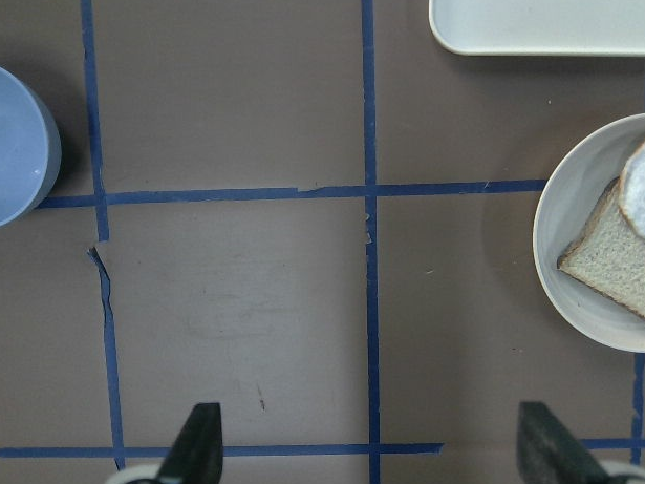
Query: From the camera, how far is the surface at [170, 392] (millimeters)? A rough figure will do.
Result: 454 millimeters from the camera.
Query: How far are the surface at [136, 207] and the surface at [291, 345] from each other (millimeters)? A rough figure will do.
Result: Around 186 millimeters, point to point.
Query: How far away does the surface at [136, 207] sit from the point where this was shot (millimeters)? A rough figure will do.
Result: Roughly 436 millimeters from the viewpoint.
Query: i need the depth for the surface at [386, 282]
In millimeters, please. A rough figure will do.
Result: 436 millimeters or so.
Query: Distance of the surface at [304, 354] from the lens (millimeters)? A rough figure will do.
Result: Somewhere near 446 millimeters.
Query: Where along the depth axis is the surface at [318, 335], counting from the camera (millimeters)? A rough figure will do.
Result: Its depth is about 443 millimeters.
